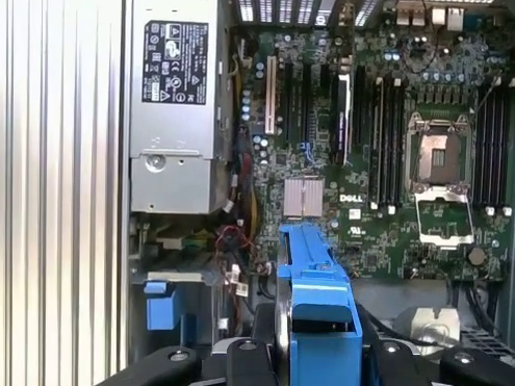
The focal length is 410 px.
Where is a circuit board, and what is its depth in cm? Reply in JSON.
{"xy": [448, 73], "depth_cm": 46.8}
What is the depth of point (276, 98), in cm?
46.7
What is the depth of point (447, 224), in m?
0.485
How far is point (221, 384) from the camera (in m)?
0.103
